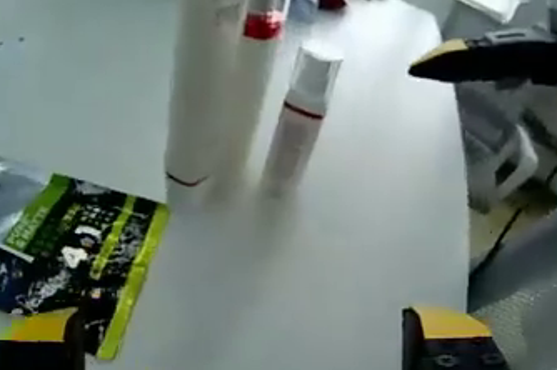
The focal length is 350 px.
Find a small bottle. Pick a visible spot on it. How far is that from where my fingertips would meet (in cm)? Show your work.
Where the fingertips would meet: at (227, 299), depth ≈ 12.4 cm
Small bottle: at (316, 74), depth ≈ 20.9 cm
Ahead = object depth − fingertip depth = 20.9 − 12.4 = 8.5 cm
Right of the fingertips ≈ 5.3 cm
Down from the fingertips ≈ -10.5 cm
Total distance = √(ahead² + right² + down²) = √(8.5² + 5.3² + (-10.5)²) = 14.5 cm
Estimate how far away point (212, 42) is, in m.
0.16
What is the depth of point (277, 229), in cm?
25.2
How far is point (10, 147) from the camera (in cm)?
26.0
